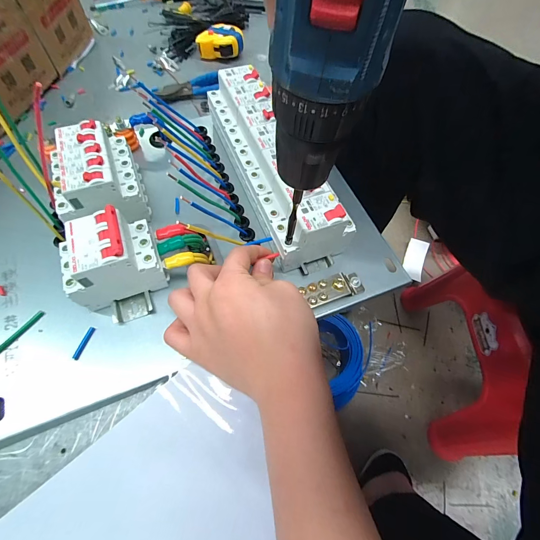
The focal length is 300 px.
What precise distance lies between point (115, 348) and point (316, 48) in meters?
0.277

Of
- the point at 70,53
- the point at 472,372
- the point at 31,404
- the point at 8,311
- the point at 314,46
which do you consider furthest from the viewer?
the point at 472,372

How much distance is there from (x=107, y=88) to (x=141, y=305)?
39.8 cm

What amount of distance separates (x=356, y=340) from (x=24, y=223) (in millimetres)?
610

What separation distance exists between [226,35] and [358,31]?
20.64 inches

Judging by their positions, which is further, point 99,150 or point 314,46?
point 99,150

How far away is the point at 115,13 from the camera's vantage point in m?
0.602

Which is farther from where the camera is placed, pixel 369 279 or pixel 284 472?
pixel 369 279

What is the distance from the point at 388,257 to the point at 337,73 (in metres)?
0.251

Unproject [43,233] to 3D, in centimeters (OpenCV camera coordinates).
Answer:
(-24.2, -3.9, 32.6)

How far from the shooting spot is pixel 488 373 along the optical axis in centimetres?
51.6

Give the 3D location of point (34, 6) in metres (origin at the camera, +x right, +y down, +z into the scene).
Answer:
(-0.331, -0.371, 0.427)

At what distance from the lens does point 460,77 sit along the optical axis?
295 millimetres

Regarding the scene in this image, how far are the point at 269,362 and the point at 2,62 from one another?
1.719ft

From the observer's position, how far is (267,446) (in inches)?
7.09

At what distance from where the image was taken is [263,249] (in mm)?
293

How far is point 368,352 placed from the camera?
717 millimetres

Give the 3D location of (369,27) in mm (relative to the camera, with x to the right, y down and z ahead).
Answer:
(34, -84, 105)

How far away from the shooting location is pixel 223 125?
1.174ft

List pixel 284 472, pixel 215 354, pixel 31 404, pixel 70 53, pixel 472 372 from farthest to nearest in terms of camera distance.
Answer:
1. pixel 472 372
2. pixel 70 53
3. pixel 31 404
4. pixel 215 354
5. pixel 284 472

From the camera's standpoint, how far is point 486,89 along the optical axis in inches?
11.64

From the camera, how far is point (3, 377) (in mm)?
262

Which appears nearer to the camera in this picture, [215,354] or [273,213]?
[215,354]
